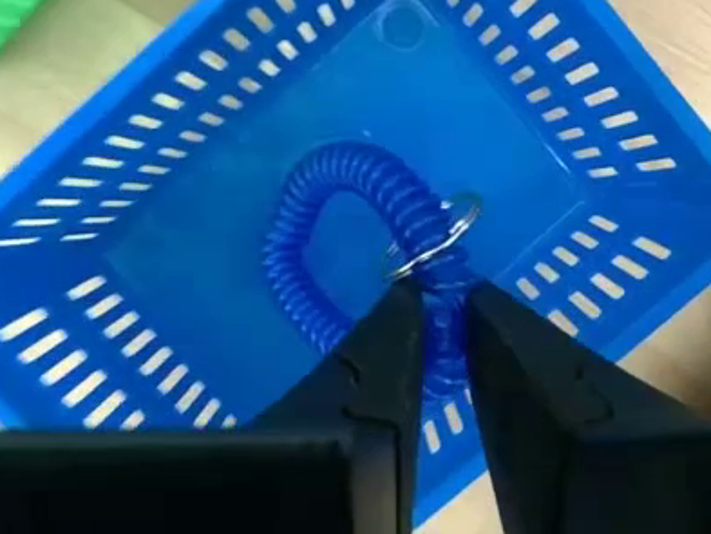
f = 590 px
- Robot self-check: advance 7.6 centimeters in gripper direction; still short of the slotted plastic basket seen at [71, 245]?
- No
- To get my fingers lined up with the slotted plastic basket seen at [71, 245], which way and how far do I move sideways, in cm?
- 9.9 centimeters left
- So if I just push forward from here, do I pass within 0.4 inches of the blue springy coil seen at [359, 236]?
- No
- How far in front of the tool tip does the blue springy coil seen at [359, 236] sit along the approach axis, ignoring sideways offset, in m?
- 0.069 meters
